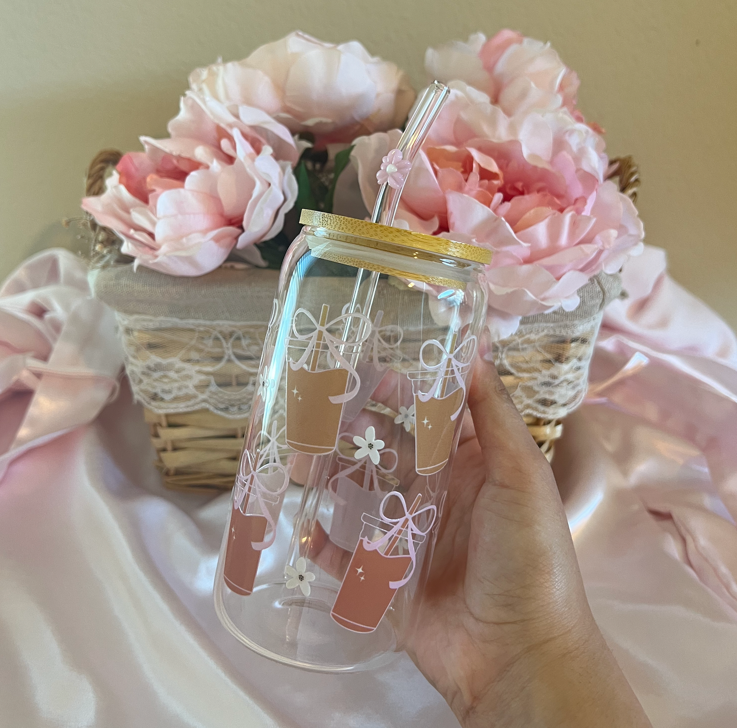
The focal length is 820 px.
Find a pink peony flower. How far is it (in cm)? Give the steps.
Location: (513, 199)
Edge pixels: (362, 137), (624, 261)
Size in the image = sqrt((624 - 362)**2 + (261 - 137)**2) = 290 px
Real size ~ 11.6 cm
Distance = focal length * real size / size in the image = 820 * 11.6 / 290 = 32.8 cm
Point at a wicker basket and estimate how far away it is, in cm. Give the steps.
Location: (217, 433)
Edge pixels: (129, 375), (589, 344)
Size in the image = sqrt((589 - 129)**2 + (375 - 344)**2) = 461 px
Real size ~ 22.4 cm
Distance = focal length * real size / size in the image = 820 * 22.4 / 461 = 39.8 cm
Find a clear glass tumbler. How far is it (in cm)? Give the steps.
Location: (351, 442)
Edge pixels: (303, 667), (399, 228)
Size in the image = sqrt((399 - 303)**2 + (667 - 228)**2) = 449 px
Real size ~ 16.9 cm
Distance = focal length * real size / size in the image = 820 * 16.9 / 449 = 30.9 cm
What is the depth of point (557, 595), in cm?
31.6
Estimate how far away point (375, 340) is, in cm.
31.0
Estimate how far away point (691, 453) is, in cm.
45.4
